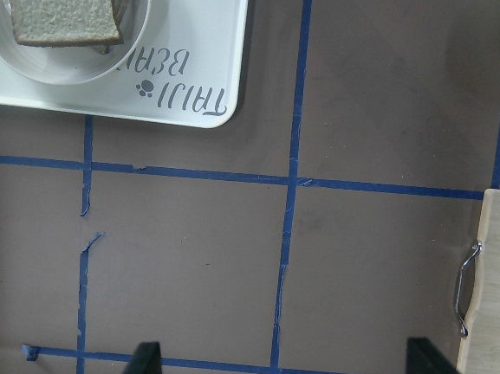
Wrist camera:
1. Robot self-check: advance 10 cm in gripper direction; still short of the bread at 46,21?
Yes.
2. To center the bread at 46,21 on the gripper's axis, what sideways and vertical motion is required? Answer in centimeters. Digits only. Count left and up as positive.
(+22.9, +22.0)
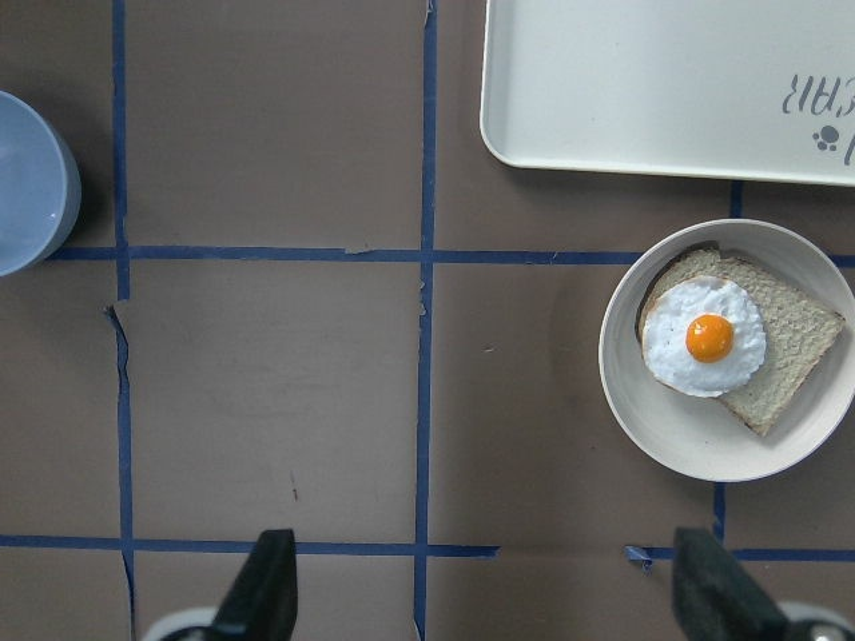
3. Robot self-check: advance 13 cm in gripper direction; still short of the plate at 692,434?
Yes.
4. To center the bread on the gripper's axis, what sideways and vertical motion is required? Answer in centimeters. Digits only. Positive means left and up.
(-26.5, +1.9)
